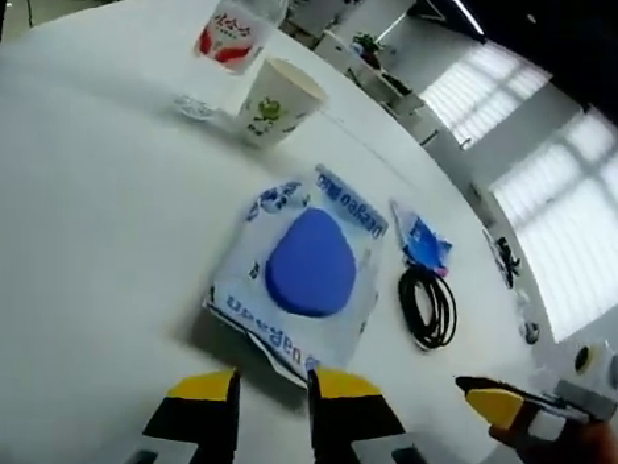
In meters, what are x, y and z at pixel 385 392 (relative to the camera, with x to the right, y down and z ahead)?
(0.072, 0.139, 0.212)

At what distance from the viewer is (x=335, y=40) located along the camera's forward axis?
2612 millimetres

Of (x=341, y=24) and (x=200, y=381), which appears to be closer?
(x=200, y=381)

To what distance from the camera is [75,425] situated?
69 mm

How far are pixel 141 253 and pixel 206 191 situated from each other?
7.5 cm

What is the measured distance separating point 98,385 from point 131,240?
86 mm

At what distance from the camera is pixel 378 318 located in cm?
25.9

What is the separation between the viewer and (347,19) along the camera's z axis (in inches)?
175.05

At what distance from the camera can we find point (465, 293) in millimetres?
514

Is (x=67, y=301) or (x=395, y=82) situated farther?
(x=395, y=82)

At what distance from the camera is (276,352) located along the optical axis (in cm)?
13.8

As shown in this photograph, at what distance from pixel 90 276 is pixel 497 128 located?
390.7 cm

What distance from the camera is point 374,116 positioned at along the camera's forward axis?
805mm

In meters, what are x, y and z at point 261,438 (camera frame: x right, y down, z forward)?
(-0.024, 0.118, 0.127)

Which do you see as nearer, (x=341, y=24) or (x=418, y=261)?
(x=418, y=261)

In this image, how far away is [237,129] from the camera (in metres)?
0.264

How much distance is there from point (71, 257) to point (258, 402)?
0.446 ft

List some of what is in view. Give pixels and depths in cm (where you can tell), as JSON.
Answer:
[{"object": "small blue tissue packet", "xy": [421, 236], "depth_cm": 42.5}, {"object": "coiled black cable", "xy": [428, 306]}, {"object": "paper cup", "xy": [276, 99], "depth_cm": 23.0}, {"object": "red label", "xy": [236, 24], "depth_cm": 16.9}, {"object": "wet-wipe pack", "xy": [301, 270], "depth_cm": 20.4}]
